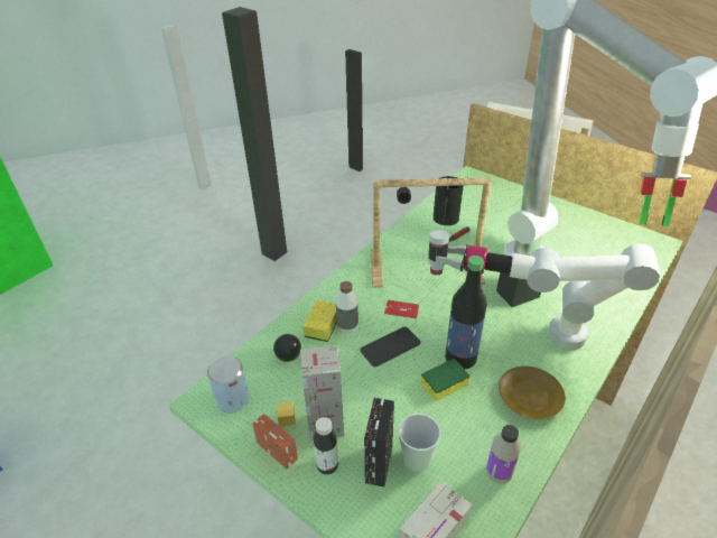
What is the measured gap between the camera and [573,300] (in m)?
1.257

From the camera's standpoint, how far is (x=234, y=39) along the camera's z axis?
218.1 cm

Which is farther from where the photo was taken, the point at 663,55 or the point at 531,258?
the point at 531,258

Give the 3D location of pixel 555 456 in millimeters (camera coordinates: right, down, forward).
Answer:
(399, 381, 1130)

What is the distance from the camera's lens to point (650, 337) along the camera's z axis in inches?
96.24

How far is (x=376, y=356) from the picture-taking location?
4.352 feet

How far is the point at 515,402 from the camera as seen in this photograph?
122.5 centimetres

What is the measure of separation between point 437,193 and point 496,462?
688 mm

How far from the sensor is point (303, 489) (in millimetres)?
1086

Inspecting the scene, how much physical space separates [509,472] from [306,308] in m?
0.651

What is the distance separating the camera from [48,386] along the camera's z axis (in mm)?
2297

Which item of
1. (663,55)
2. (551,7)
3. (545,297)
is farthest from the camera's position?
(545,297)

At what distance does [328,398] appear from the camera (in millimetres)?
1081

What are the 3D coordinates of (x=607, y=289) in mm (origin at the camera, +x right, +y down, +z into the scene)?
(548, 46, 1222)

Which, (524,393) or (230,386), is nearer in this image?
(230,386)

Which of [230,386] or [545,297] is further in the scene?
[545,297]

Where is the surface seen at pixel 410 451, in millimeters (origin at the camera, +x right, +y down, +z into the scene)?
(98, 344, 1052)

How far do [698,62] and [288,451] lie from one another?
1092mm

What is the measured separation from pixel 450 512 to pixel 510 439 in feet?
0.546

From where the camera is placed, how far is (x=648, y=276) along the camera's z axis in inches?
45.65

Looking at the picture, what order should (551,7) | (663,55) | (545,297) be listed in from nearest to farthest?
(663,55)
(551,7)
(545,297)

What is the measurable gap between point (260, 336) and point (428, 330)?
42.2 cm

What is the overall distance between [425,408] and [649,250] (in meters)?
0.588
